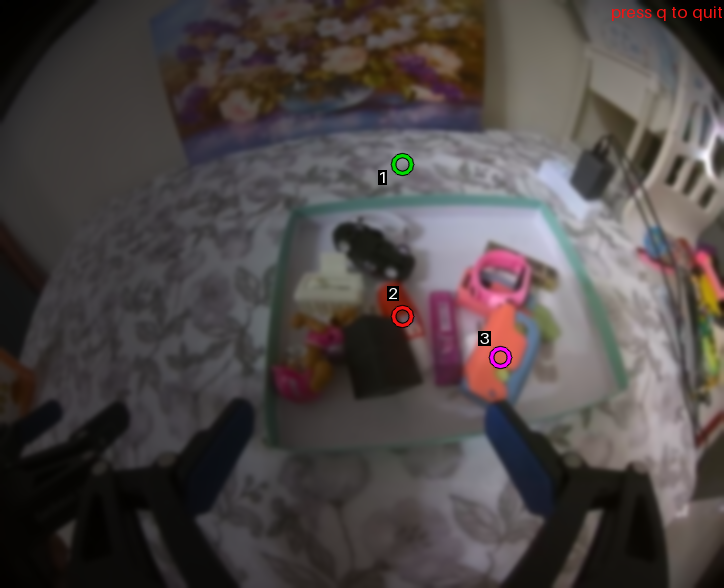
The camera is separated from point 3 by 160 millimeters.
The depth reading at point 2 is 209 millimeters.
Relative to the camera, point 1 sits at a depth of 350 millimeters.
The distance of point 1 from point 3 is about 311 millimeters.
